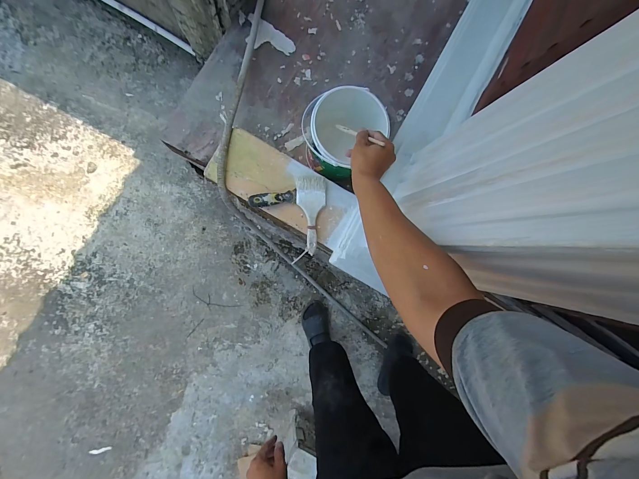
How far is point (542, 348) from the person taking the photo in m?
0.192

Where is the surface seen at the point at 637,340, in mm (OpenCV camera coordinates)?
(1109, 352, 935)

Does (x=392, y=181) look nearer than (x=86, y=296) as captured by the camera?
Yes

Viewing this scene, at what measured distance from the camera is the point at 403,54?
84.3 cm

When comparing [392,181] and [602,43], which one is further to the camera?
[392,181]

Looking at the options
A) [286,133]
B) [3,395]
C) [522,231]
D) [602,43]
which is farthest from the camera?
[3,395]

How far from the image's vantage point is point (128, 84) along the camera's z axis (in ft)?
3.605

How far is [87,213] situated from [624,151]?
1.427m

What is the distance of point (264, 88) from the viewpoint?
30.34 inches

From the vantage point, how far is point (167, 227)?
1.090 metres

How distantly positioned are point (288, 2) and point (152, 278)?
107.0 centimetres

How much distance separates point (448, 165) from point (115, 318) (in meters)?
1.272

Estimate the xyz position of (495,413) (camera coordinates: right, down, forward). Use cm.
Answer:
(12.8, 12.6, 19.5)

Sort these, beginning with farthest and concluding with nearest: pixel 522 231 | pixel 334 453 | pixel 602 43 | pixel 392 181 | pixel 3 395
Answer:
pixel 3 395 → pixel 392 181 → pixel 334 453 → pixel 602 43 → pixel 522 231

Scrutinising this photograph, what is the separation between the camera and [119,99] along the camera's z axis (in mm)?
1090

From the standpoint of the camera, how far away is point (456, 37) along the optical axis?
2.471 feet

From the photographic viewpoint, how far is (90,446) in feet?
3.435

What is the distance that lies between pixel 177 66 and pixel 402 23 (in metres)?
0.898

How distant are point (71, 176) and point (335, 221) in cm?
109.4

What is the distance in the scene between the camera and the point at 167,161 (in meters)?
1.111

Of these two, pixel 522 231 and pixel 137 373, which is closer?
pixel 522 231

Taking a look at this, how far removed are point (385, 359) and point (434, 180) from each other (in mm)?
946

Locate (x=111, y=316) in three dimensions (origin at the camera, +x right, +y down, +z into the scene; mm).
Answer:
(-823, 306, 1062)
